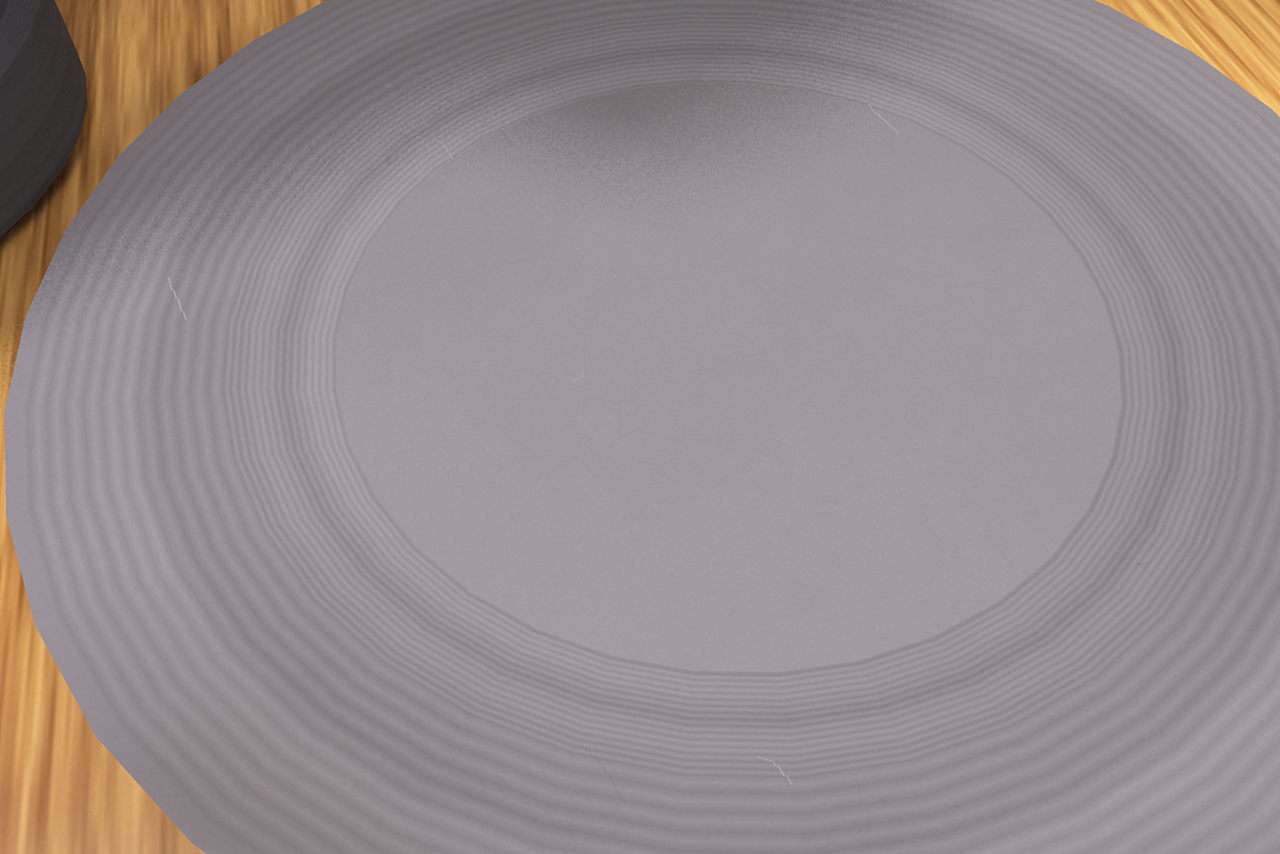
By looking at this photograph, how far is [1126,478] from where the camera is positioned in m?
0.209

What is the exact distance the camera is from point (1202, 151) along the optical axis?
0.828ft

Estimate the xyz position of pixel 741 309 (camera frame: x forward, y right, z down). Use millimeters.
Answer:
(235, 20, -23)

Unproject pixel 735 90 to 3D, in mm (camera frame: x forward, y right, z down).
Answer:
(278, 22, -79)

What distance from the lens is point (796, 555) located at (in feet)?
0.658

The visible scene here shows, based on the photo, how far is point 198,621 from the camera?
0.184 m

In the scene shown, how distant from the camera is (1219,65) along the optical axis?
29.1 cm

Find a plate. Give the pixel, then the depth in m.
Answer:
[674, 436], 0.216 m

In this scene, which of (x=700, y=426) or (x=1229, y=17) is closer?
(x=700, y=426)

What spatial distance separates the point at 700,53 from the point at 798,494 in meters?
0.126

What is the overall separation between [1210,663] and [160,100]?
253mm

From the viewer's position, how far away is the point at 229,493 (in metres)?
0.201

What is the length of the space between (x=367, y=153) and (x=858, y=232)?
0.107 meters

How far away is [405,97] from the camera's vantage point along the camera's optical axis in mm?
268

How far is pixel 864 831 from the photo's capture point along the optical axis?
0.541ft

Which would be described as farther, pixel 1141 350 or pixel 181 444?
pixel 1141 350

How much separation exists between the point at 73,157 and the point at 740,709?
0.199 m

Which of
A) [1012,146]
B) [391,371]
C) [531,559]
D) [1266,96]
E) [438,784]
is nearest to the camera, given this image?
[438,784]
